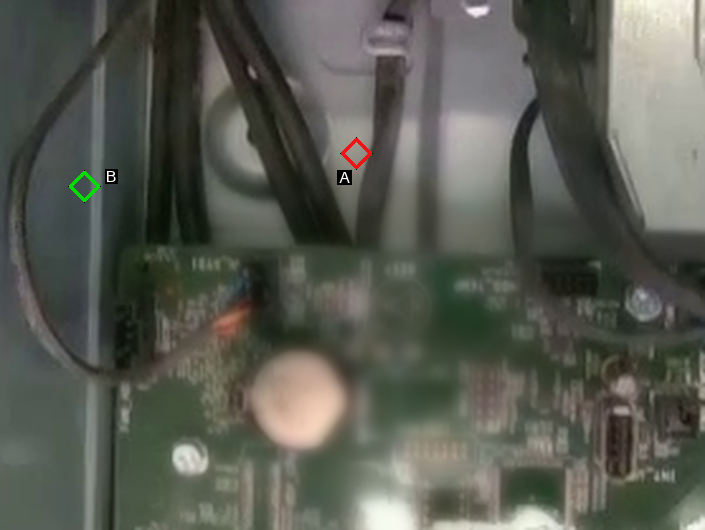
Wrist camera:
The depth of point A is 22.8 cm.
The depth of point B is 21.0 cm.
